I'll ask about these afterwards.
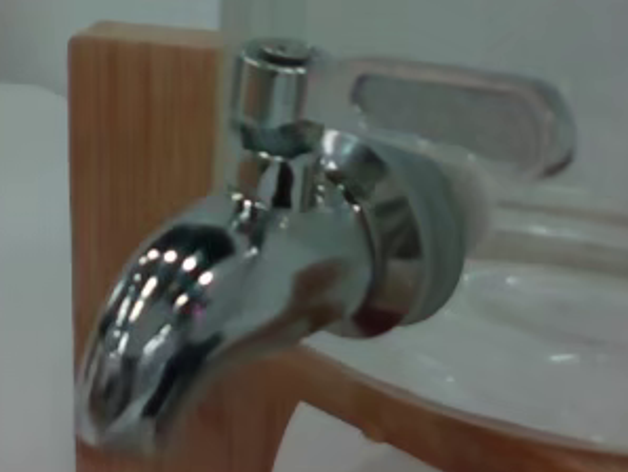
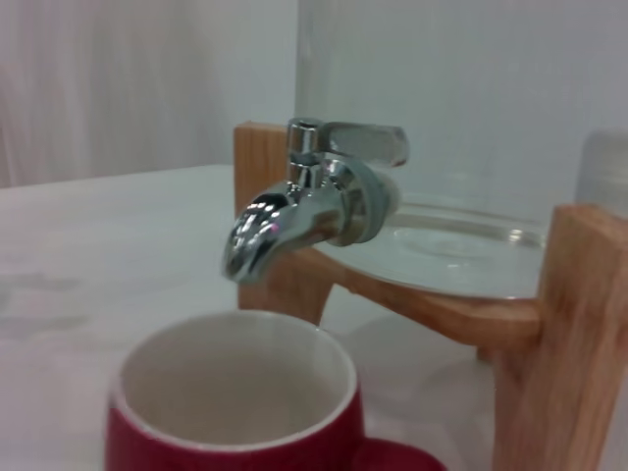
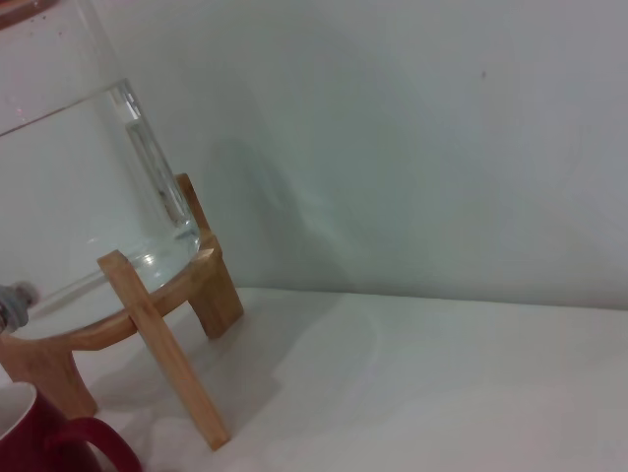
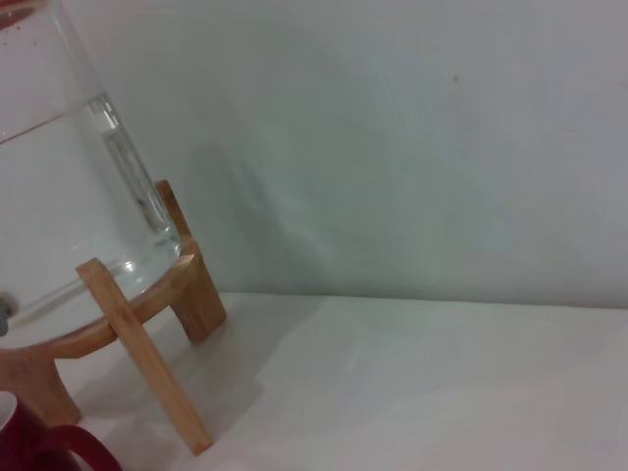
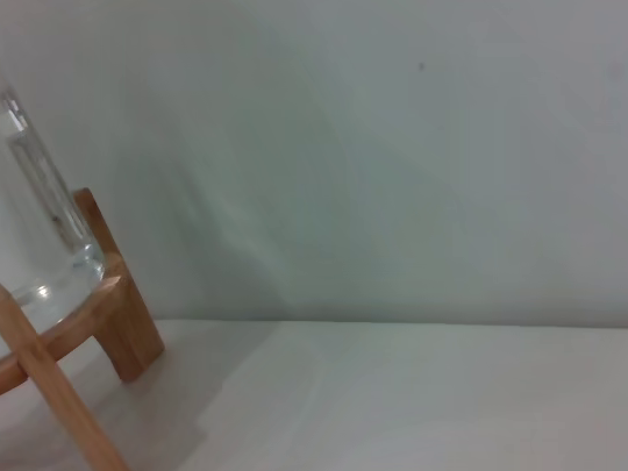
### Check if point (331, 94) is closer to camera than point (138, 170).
yes

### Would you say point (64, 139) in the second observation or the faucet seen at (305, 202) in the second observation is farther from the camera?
point (64, 139) in the second observation

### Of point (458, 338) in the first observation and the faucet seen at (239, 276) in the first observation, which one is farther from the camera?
point (458, 338) in the first observation

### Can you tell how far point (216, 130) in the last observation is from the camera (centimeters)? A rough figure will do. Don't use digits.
forty-eight centimetres

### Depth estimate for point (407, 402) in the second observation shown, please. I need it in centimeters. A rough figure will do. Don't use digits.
thirty-three centimetres

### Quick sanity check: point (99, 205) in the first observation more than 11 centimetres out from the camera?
yes

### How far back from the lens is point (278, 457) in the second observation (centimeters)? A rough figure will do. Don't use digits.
seventeen centimetres

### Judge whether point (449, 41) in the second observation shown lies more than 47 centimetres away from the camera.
no

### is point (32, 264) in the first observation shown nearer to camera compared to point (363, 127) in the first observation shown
no

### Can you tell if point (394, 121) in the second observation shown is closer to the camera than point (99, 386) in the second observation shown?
yes

